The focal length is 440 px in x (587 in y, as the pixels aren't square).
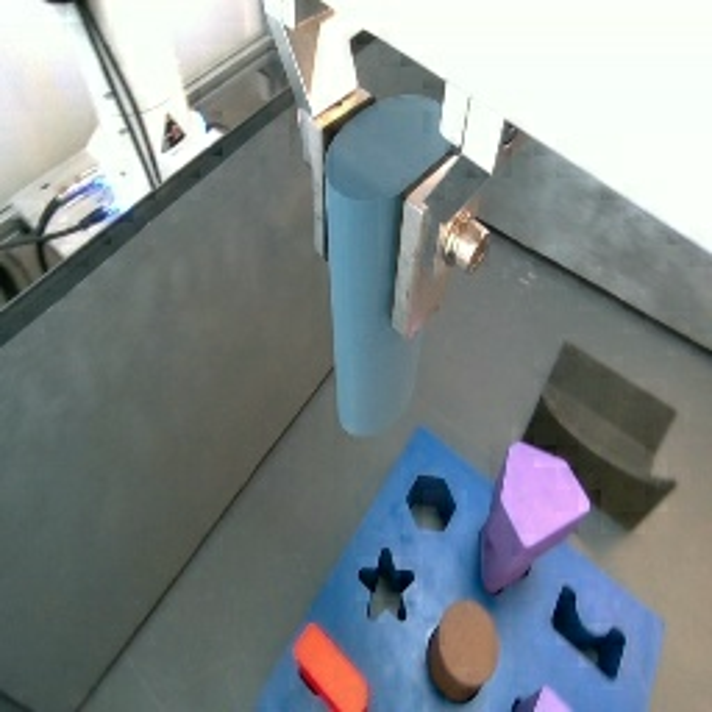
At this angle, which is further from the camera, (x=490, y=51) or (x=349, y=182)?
(x=349, y=182)

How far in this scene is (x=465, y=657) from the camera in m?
0.284

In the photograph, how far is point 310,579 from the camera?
0.407 meters

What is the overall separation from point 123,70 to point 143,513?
37.6 centimetres

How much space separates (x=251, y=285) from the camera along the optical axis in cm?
45.6

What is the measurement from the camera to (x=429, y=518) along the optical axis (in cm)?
42.3

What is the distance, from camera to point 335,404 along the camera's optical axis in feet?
1.632

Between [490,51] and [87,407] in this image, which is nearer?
[490,51]

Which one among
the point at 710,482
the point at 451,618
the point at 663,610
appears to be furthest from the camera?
the point at 710,482

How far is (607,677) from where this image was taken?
0.329 m

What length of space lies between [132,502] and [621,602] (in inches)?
16.40

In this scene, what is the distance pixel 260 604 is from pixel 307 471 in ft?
0.355

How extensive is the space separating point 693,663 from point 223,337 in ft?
1.552

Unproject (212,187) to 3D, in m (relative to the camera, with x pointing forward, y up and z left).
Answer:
(0.435, 0.129, 0.135)

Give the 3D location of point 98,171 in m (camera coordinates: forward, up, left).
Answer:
(0.605, 0.198, 0.349)

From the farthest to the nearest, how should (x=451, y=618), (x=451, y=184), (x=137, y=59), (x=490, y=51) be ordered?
(x=137, y=59) > (x=451, y=618) > (x=451, y=184) > (x=490, y=51)

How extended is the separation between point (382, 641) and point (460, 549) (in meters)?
0.087

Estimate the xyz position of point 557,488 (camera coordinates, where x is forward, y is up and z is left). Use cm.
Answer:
(28.4, -6.4, -13.8)

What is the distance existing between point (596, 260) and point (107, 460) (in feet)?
1.938

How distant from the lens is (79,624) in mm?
359

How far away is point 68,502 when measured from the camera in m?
0.356

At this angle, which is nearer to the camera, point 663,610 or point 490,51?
point 490,51

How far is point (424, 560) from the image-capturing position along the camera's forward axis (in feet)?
1.196
